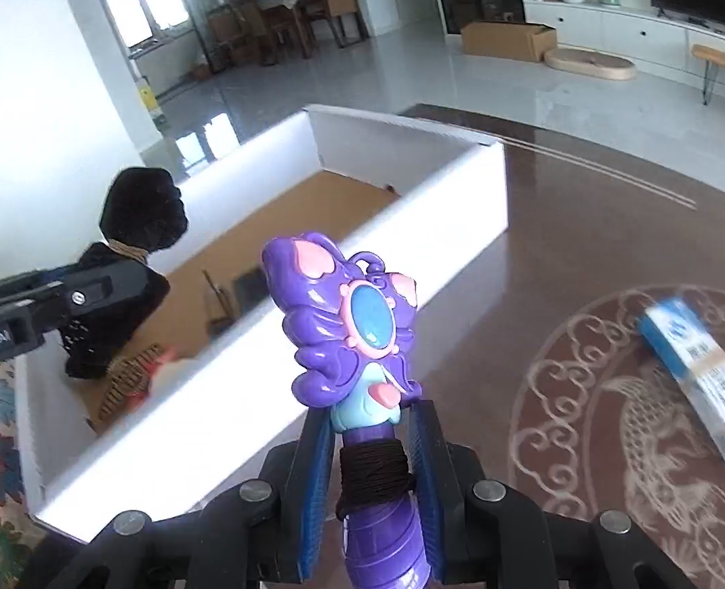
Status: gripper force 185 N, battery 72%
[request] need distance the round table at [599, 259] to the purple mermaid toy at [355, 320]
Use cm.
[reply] Approximately 33.1 centimeters.
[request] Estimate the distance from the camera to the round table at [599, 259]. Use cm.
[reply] 35.1 centimeters, roughly.
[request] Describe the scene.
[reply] A gripper holds up a purple toy with pink and blue details over a dark brown table with an ornate pattern. A white open box with several items inside sits on the table, and a blue-and-white package lies to the right. Behind it is a bright room with a shiny floor, white cabinets and wooden chairs.
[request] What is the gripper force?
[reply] 185 N
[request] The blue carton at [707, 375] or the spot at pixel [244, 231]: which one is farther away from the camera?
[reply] The spot at pixel [244, 231] is more distant.
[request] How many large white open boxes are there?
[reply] One
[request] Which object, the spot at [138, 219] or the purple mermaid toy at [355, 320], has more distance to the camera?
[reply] The spot at [138, 219] is the farther one.
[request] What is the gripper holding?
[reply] A purple plastic toy wand
